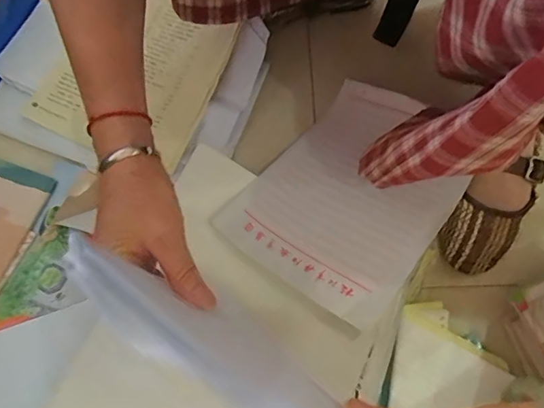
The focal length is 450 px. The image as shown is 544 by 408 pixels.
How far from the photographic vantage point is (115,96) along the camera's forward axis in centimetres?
29.9

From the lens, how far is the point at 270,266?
18.37 inches

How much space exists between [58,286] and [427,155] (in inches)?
15.52

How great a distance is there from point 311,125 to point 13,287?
1.246 ft

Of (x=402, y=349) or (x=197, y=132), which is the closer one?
(x=402, y=349)

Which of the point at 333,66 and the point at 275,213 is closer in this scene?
the point at 275,213

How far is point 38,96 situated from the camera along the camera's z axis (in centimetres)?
54.1

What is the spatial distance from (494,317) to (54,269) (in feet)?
1.548

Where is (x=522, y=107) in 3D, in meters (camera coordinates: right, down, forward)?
(0.114, -0.044, 0.205)

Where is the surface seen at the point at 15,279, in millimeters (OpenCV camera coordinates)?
(-270, 79, 475)

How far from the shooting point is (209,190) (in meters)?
0.482

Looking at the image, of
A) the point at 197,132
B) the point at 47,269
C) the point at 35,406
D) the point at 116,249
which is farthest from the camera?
the point at 197,132

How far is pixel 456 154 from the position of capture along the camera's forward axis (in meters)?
0.270

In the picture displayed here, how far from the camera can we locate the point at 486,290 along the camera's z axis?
490 mm

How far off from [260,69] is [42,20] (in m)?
0.300

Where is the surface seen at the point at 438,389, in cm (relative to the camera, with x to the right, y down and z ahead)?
(16.2, 18.1, 44.0)

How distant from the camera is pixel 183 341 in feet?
1.524

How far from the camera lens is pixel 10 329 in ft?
1.491

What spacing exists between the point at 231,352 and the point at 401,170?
0.256m

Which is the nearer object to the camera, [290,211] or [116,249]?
[116,249]

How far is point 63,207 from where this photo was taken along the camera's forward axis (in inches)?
19.54

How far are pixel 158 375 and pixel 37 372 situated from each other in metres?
0.114

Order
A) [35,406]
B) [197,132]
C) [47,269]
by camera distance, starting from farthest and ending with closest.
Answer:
1. [197,132]
2. [47,269]
3. [35,406]
